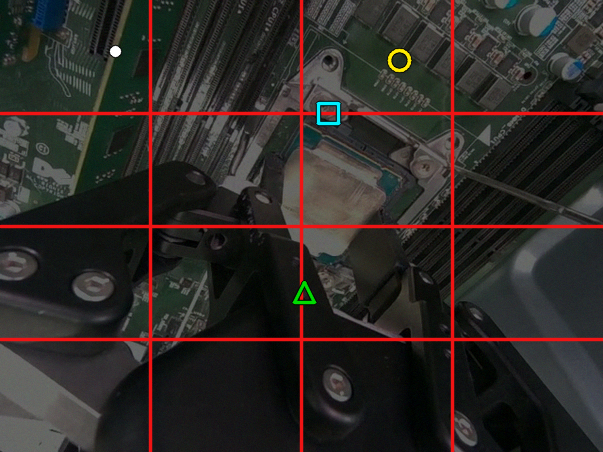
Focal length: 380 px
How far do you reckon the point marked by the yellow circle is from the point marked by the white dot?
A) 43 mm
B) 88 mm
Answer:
B
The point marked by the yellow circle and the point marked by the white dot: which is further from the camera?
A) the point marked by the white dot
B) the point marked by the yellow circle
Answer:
B
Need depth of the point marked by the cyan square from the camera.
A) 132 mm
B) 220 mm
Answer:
A
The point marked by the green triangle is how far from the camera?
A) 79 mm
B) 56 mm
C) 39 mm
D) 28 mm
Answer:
A
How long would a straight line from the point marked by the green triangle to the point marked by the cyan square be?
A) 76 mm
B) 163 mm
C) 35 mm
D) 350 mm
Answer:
A
